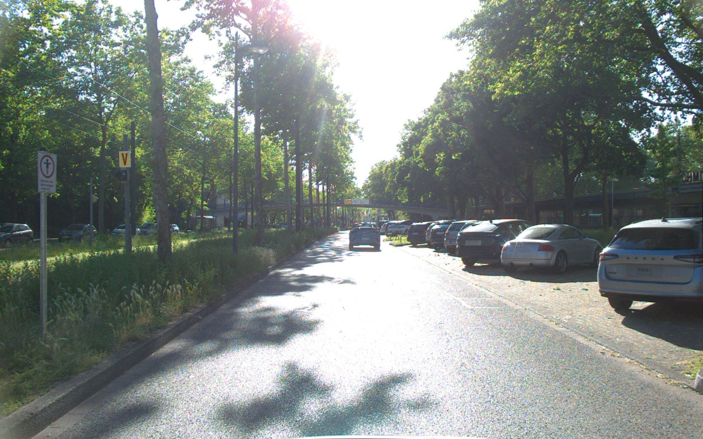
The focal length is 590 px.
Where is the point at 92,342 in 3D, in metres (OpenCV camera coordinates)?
(-2.77, 1.26, 6.20)

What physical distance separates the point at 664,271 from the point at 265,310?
21.2 ft

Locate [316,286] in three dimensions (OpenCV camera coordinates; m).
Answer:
(-0.98, 1.63, 14.27)

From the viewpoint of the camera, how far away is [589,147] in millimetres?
33187

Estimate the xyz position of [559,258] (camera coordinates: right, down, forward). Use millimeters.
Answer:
(5535, 1109, 16180)

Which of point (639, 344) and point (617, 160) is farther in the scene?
point (617, 160)

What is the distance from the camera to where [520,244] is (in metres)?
16.7

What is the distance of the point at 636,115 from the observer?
3384 cm

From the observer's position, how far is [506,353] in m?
7.12

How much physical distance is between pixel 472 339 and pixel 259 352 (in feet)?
9.40

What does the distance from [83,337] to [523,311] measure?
23.9ft

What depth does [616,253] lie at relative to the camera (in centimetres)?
932

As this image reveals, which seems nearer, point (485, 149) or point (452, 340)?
point (452, 340)

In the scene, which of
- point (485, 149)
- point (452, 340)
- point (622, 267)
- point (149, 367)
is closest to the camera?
point (149, 367)

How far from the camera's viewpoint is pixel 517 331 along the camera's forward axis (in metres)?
8.48

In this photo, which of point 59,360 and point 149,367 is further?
point 149,367

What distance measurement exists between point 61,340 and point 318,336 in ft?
10.4

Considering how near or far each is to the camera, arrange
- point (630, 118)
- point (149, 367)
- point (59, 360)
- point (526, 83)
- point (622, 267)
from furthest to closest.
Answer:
1. point (630, 118)
2. point (526, 83)
3. point (622, 267)
4. point (149, 367)
5. point (59, 360)

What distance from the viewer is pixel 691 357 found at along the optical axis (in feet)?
22.0

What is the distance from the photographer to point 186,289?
1038 cm

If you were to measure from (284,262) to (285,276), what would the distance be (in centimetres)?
465

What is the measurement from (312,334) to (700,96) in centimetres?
2467

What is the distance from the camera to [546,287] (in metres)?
13.6
